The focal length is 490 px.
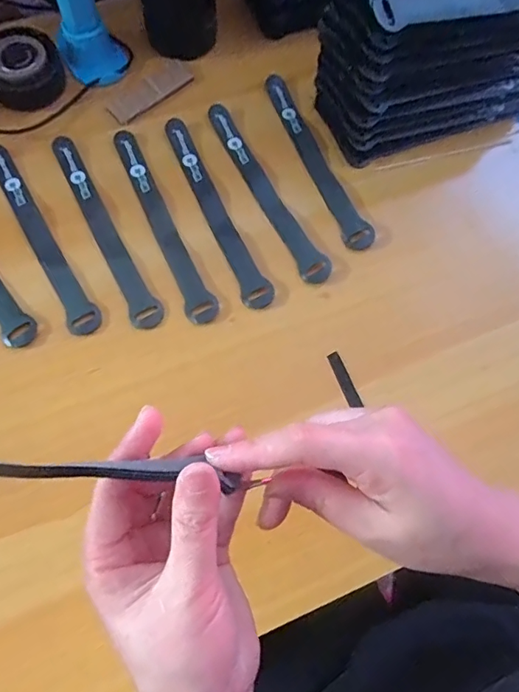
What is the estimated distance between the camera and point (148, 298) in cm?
40.1

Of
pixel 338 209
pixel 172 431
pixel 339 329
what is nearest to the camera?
pixel 172 431

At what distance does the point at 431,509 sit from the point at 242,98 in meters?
0.429

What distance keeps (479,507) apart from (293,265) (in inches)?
9.77

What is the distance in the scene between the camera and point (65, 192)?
0.443m

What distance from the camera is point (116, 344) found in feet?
1.281

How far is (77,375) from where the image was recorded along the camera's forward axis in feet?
1.257

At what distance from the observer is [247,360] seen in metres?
0.379

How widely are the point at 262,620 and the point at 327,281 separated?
256 mm

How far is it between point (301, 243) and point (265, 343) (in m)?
0.099

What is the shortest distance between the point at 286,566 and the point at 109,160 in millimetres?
378

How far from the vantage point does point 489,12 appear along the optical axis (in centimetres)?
40.1

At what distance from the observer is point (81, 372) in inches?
15.14

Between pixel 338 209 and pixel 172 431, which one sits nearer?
pixel 172 431

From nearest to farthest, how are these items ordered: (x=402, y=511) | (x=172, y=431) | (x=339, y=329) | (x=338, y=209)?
1. (x=402, y=511)
2. (x=172, y=431)
3. (x=339, y=329)
4. (x=338, y=209)

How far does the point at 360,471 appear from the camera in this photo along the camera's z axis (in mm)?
214

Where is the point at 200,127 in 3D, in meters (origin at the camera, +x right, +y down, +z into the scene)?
(-0.057, -0.210, 0.473)

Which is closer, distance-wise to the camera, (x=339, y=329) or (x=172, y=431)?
(x=172, y=431)

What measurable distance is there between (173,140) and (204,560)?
0.392 meters

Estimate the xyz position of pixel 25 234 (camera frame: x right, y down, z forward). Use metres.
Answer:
(-0.201, -0.095, 0.423)

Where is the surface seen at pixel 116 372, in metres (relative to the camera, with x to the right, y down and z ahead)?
(-0.112, 0.021, 0.384)

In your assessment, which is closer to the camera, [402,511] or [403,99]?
[402,511]

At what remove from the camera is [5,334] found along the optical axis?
38.7cm
